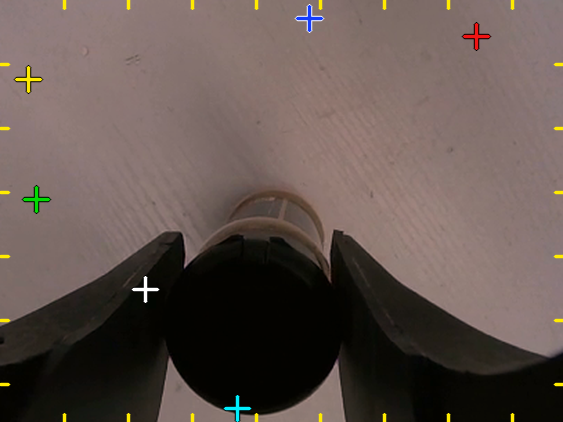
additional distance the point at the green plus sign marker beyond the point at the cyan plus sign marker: 9.5 centimetres.
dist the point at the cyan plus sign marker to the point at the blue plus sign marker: 15.5 centimetres.
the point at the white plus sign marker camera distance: 11.0 centimetres.
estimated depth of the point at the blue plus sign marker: 21.9 centimetres.
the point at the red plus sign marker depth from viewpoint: 22.2 centimetres.
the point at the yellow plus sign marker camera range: 22.0 centimetres.
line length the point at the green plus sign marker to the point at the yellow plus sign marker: 5.0 centimetres.
